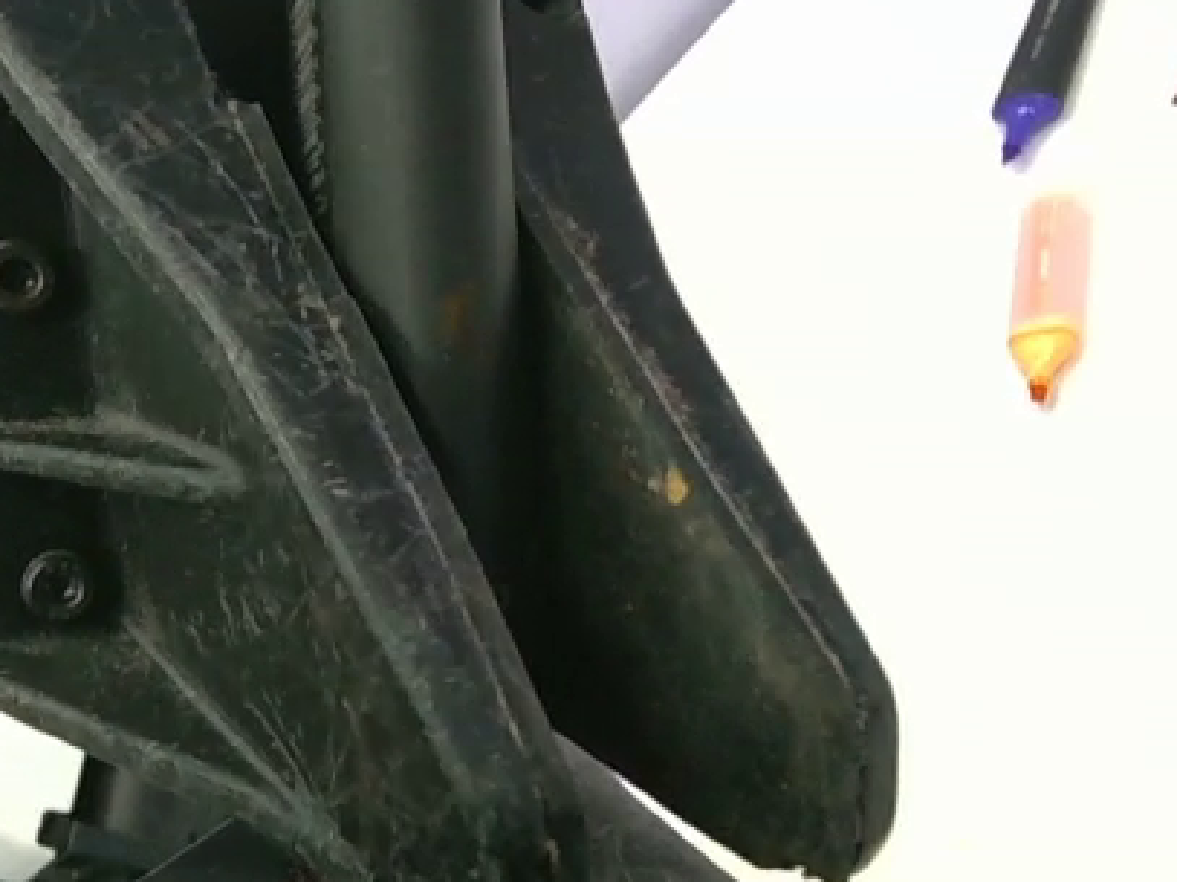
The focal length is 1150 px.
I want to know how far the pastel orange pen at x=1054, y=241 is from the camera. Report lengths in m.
Around 0.414 meters
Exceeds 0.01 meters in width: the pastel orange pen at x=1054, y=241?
Yes
